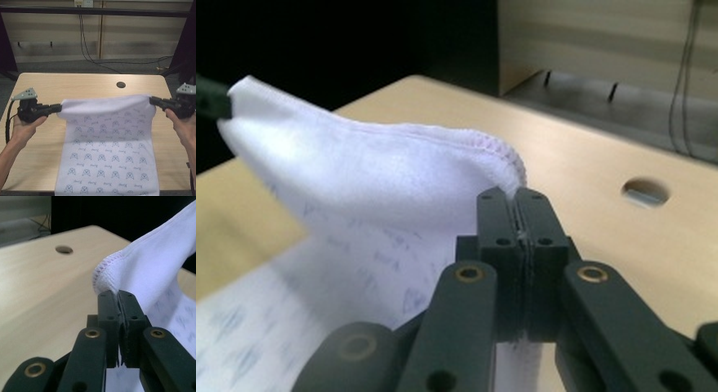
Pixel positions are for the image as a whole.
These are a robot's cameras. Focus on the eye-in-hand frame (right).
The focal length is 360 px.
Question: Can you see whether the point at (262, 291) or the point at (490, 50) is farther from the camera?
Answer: The point at (490, 50)

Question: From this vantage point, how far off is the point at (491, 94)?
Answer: 152.2 cm

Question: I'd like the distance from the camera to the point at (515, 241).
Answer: 8.0 cm

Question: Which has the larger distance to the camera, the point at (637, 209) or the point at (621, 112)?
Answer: The point at (621, 112)

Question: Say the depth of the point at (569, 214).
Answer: 38.1 cm

